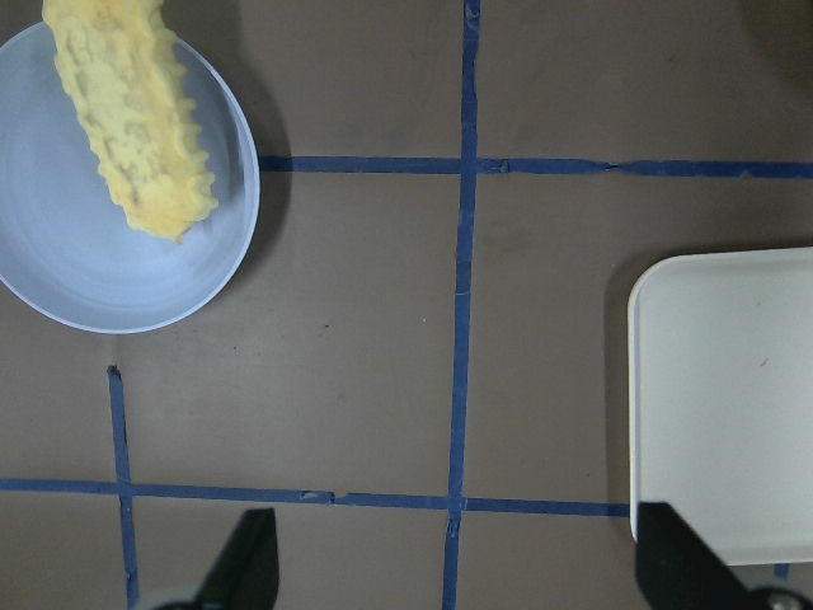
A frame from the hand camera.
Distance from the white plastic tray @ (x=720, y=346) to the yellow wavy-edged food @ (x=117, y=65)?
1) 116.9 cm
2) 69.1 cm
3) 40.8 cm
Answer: 3)
